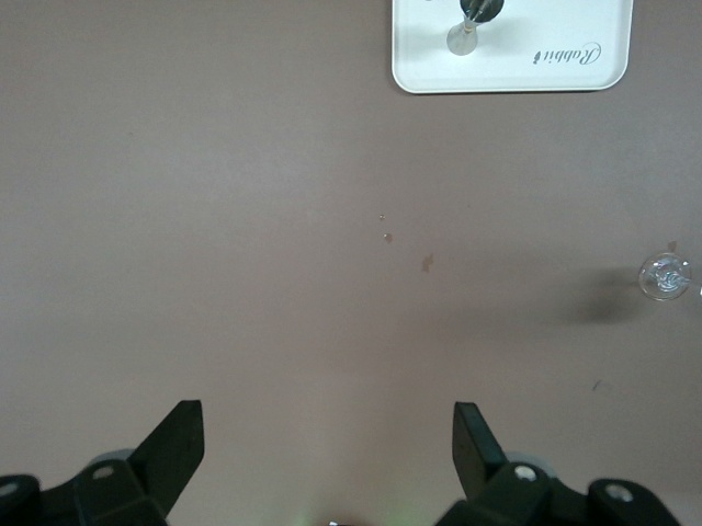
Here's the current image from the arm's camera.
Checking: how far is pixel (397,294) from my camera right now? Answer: 24.7 inches
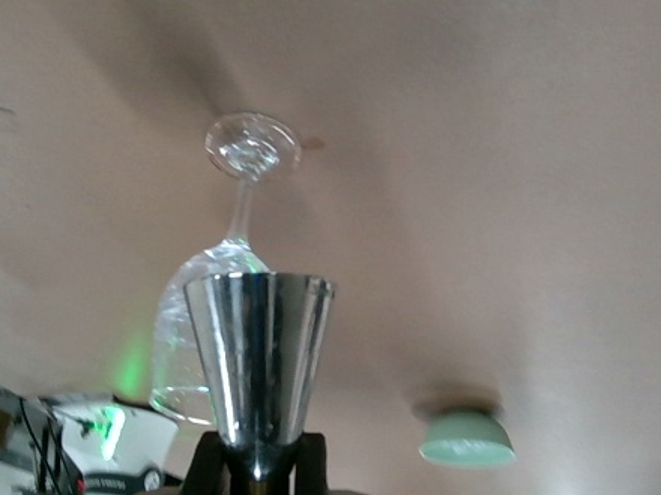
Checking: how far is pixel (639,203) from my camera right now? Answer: 17.6 inches
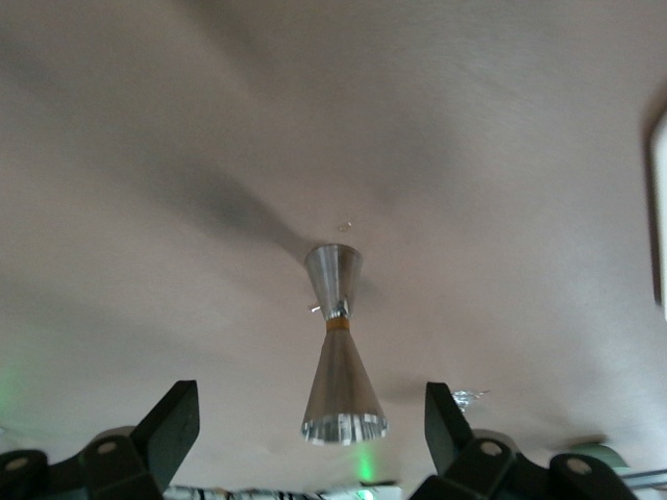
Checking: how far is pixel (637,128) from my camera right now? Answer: 8.6 inches
